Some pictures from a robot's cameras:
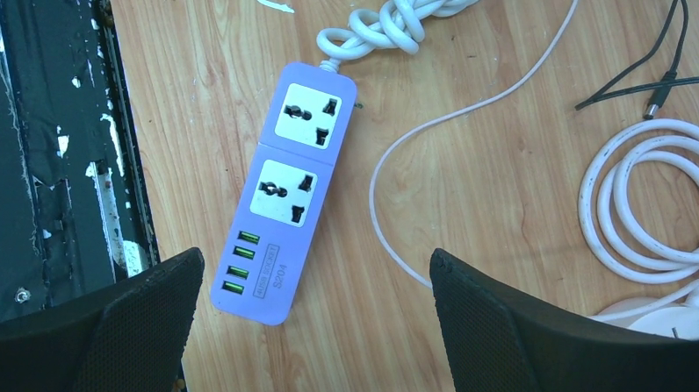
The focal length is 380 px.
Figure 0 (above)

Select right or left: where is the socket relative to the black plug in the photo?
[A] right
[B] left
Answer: [B]
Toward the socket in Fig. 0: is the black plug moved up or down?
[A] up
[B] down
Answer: [B]
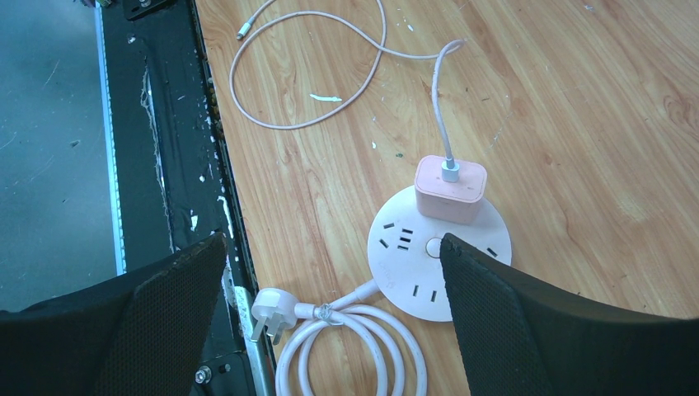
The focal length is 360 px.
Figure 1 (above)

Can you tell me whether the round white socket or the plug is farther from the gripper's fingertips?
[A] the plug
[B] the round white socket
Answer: [B]
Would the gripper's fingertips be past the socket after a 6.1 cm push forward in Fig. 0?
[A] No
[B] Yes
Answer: [A]
